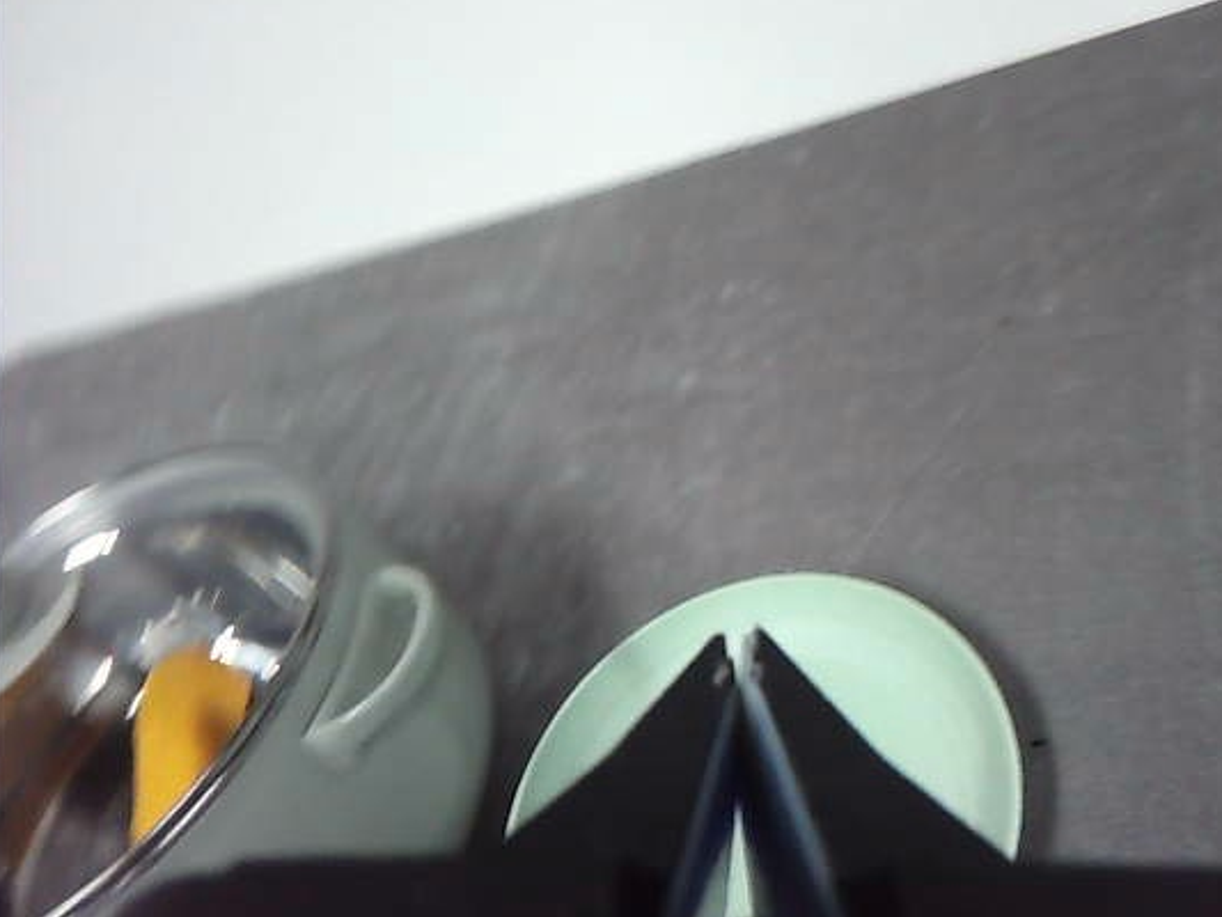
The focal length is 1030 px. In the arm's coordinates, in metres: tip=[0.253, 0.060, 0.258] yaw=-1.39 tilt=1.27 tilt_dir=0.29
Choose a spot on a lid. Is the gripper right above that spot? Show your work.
Lid: pixel (196, 553)
Going straight down, the gripper lands: below the image
Gap right in the image: about -0.318 m
Gap up in the image: about 0.258 m
Image right, in the arm's axes = (cos(yaw), sin(yaw)) = (cos(-1.39), sin(-1.39)) = (0.180, -0.984)
Image up, in the arm's axes = (-sin(yaw), cos(yaw)) = (0.984, 0.180)
Move = gap right * image right + gap up * image up = -0.318 * (0.180, -0.984) + 0.258 * (0.984, 0.180) = (0.197, 0.359) m
Goal = tip + move = (0.253, 0.060) + (0.197, 0.359) = (0.450, 0.419) m
Distance to move = sqrt(0.197^2 + 0.359^2) = 0.409 m
Lined up (within 0.02 m)? 0.409 >= 0.02, so no
